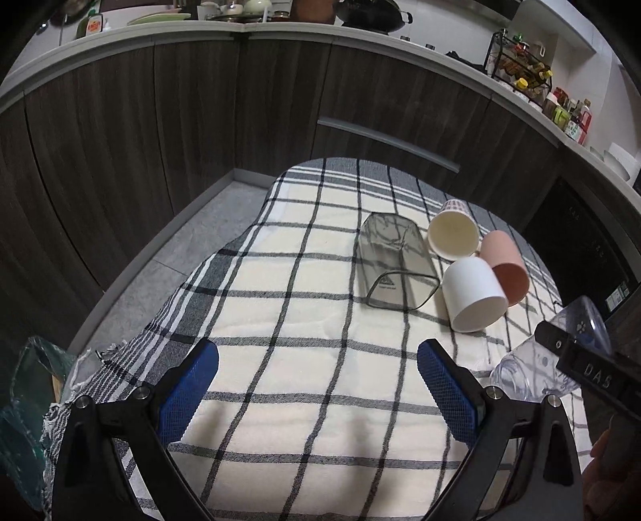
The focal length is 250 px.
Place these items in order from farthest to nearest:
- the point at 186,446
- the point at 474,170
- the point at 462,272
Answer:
the point at 474,170, the point at 462,272, the point at 186,446

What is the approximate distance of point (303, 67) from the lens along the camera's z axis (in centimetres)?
68.1

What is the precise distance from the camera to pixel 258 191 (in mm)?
1149

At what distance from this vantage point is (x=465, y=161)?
2.467ft

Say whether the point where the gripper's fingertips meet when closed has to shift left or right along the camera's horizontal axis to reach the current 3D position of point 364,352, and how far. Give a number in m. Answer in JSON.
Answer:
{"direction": "right", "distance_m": 0.041}

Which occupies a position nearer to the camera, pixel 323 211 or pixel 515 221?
pixel 323 211

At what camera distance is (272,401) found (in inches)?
6.52

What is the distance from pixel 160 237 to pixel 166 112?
461 mm

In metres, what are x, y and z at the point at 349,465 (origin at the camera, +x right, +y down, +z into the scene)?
(0.023, 0.142, 0.140)

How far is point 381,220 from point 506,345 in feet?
0.744

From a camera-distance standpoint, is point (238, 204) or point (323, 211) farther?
point (238, 204)

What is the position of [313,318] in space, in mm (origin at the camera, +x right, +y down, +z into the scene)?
(-4, 42, 220)

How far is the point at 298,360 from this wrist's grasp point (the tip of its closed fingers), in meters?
0.073

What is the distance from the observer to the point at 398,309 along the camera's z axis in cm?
24.3

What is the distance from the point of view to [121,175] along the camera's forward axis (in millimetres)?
489

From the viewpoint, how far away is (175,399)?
66 mm

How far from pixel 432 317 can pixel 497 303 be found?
0.074 metres

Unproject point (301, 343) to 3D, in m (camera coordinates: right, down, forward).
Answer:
(-0.014, 0.060, 0.201)

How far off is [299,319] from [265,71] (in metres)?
0.993

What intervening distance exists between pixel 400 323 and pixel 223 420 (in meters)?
0.183

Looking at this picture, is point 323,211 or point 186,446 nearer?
point 186,446

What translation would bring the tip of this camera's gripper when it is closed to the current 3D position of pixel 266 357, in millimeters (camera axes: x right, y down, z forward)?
(-42, 34, 57)

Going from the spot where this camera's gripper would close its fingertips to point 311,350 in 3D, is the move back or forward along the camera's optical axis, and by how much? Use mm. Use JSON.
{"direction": "forward", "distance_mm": 69}

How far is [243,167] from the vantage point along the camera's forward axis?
1.097 m

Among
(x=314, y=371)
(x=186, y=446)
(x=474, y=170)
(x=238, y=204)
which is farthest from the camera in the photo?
(x=238, y=204)

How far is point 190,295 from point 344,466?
198 millimetres

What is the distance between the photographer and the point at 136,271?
70.4 centimetres
